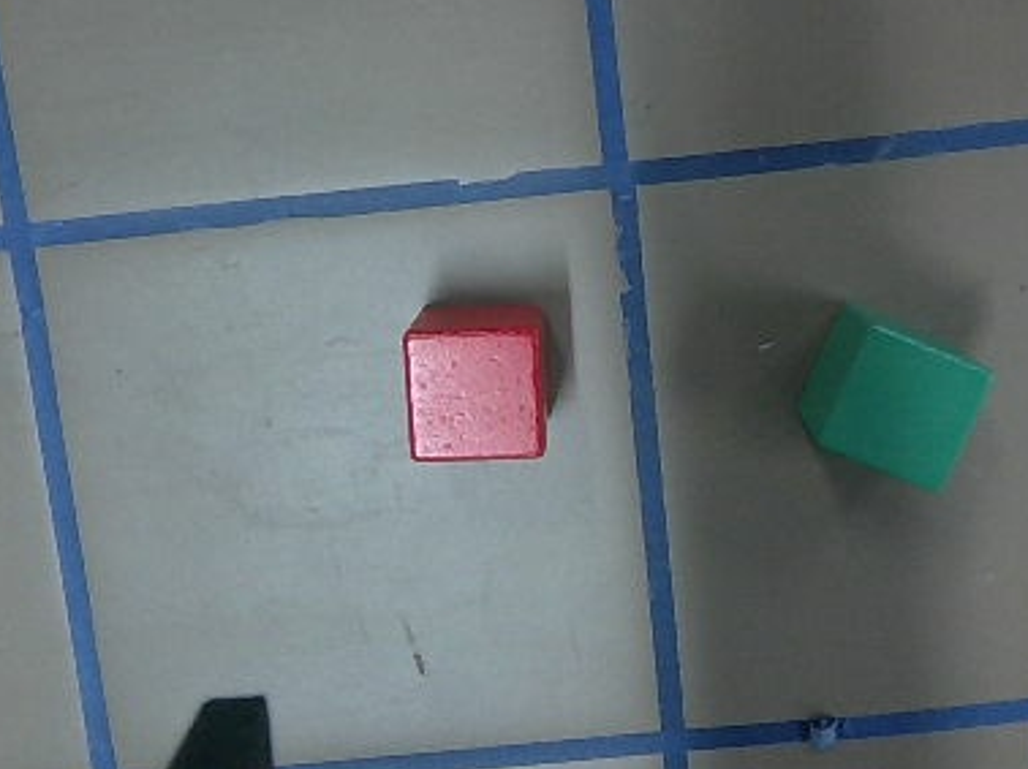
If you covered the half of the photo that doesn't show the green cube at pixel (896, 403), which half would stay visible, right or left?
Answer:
right
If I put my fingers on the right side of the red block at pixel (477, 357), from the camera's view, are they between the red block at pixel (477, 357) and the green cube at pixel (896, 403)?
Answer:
yes
